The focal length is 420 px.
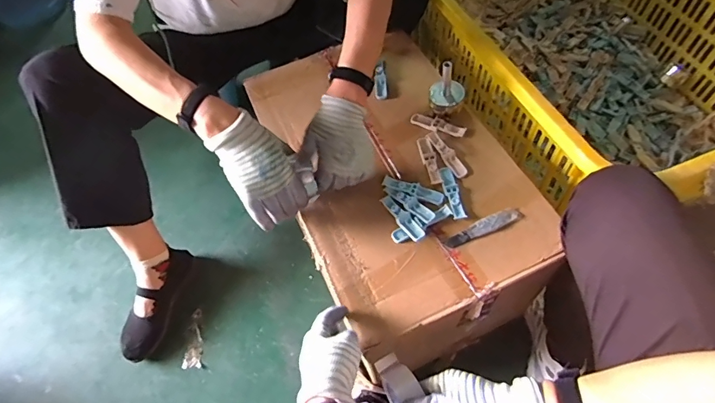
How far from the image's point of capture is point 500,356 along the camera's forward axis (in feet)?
2.793

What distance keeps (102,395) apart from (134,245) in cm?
29.1

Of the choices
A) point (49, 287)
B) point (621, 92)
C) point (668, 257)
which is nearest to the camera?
point (668, 257)

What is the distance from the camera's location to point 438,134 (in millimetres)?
732

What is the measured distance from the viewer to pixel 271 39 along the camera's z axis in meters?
1.198

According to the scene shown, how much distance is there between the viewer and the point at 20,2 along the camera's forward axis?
144.7 centimetres

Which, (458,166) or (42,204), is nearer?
(458,166)

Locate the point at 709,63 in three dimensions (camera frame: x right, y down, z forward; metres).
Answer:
(0.824, -0.322, 0.993)

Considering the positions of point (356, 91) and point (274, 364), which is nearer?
point (356, 91)

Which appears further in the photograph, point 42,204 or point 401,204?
point 42,204

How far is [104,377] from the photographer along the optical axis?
83.2cm

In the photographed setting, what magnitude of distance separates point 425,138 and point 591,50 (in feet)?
2.271

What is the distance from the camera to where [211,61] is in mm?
1215

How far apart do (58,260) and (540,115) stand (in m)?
1.063

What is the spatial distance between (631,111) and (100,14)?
3.669 ft

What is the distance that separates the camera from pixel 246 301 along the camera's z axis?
0.926m

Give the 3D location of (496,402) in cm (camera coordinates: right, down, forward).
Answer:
(14.2, 20.6, 43.4)

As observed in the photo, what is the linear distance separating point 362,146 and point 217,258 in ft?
1.638

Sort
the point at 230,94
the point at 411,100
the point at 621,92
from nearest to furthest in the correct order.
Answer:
the point at 411,100, the point at 621,92, the point at 230,94

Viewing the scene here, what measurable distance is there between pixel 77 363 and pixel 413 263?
2.364 ft

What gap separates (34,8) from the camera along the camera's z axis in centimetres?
146.0

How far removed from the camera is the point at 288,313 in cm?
91.7

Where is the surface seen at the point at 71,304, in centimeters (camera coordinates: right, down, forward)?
(-61.7, 22.3, 91.4)
